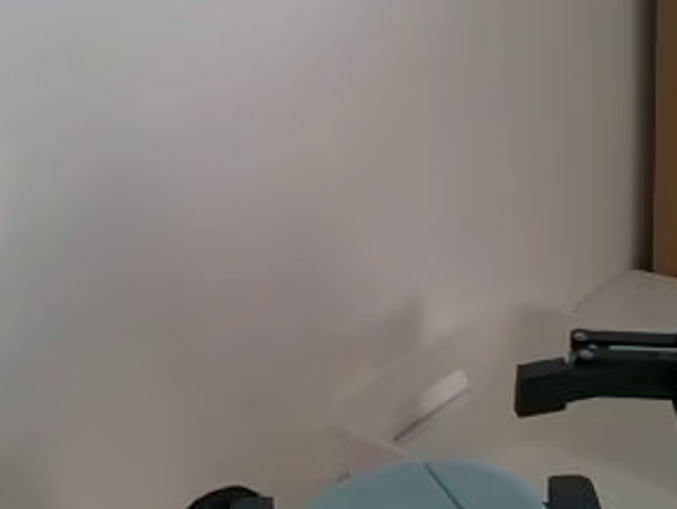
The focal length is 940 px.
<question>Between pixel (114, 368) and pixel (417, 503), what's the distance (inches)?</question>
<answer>15.2 inches</answer>
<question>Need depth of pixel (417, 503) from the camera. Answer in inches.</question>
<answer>6.5 inches</answer>
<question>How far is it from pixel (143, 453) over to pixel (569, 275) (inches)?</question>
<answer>18.5 inches</answer>
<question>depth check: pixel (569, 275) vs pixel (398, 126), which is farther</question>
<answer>pixel (569, 275)</answer>
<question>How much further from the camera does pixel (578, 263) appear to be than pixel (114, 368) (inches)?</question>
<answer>13.9 inches</answer>
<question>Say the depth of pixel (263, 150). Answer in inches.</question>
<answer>22.8 inches</answer>
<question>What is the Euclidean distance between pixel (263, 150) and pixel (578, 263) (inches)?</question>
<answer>16.3 inches</answer>
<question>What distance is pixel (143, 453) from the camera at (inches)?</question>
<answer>21.7 inches</answer>
